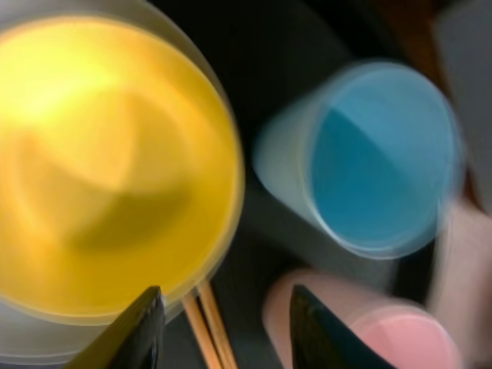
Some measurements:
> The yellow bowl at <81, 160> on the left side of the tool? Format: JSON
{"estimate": true}
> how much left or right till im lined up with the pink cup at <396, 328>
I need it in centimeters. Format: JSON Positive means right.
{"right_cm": 7}
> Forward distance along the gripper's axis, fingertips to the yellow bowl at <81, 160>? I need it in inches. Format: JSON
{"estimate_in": 4}
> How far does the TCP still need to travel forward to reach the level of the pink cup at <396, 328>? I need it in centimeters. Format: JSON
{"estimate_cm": 3}
